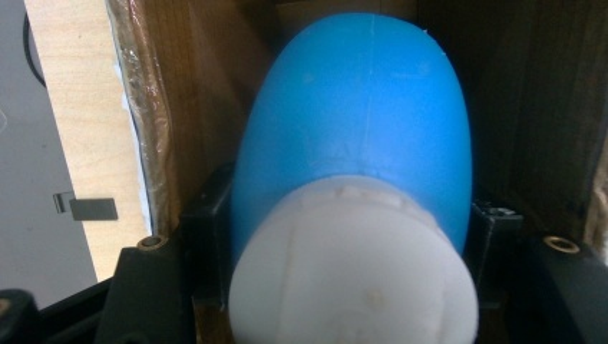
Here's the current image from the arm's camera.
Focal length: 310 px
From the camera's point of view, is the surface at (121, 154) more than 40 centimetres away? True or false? false
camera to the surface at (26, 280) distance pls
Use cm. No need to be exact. I'd estimate 113 centimetres.
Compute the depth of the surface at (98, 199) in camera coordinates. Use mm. The camera is 285 millimetres from the surface at (98, 199).
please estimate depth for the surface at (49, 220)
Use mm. The surface at (49, 220) sits about 1060 millimetres away.
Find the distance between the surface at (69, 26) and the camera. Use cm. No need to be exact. About 25 centimetres from the camera.
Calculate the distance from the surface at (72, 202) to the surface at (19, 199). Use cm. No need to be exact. roughly 107 centimetres
